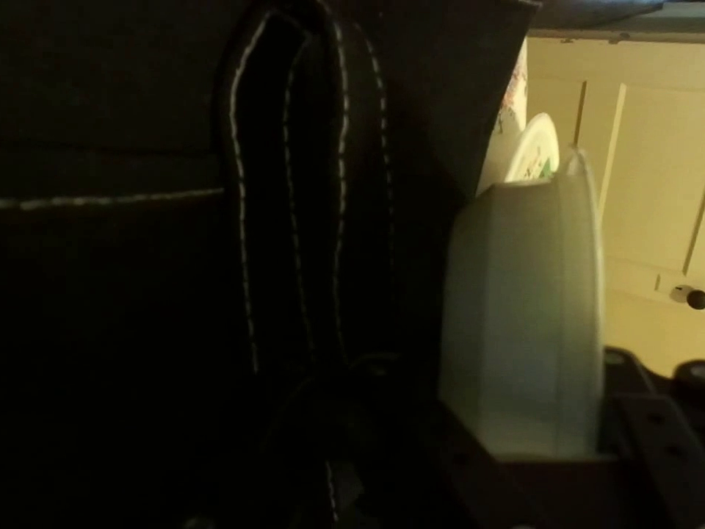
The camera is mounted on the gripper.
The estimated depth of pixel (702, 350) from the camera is 143.7 cm.
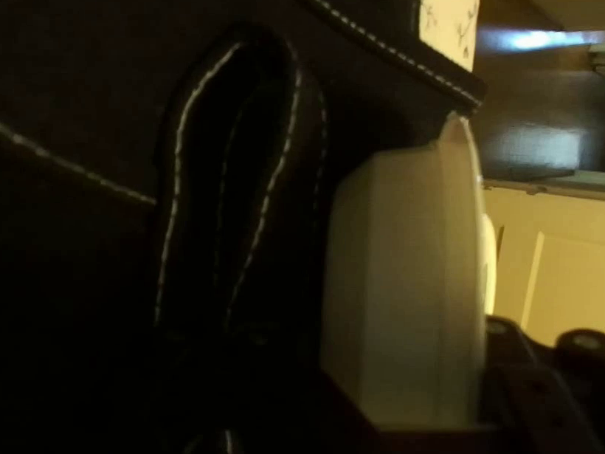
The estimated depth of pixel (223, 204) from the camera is 13.3 cm.
